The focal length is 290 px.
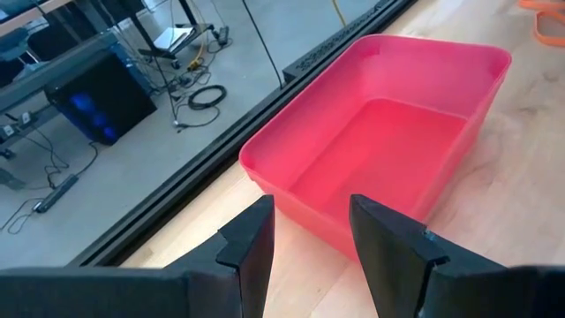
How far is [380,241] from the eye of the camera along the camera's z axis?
0.079 metres

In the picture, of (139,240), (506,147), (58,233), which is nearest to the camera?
(506,147)

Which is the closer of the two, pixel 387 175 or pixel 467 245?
pixel 467 245

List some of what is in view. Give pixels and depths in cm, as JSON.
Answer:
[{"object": "red basket", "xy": [388, 132], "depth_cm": 27.2}]

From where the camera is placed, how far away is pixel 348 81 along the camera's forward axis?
0.280 m

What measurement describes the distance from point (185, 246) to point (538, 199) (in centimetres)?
27.3

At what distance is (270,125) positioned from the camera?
226 mm

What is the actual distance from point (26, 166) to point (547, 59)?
2960 millimetres

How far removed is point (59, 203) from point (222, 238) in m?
2.206

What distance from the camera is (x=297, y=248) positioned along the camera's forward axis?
0.221m

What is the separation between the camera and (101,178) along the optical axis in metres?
1.810

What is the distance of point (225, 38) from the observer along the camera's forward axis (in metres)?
2.656

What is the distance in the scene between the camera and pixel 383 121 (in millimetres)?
283

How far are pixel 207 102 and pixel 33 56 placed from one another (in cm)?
234.2

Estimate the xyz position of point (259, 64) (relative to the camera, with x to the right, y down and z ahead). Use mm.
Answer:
(-194, -756, 2214)

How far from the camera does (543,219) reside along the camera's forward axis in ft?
0.614

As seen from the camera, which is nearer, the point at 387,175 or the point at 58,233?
the point at 387,175

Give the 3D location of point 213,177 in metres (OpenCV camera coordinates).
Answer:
(-0.074, 0.017, 0.294)
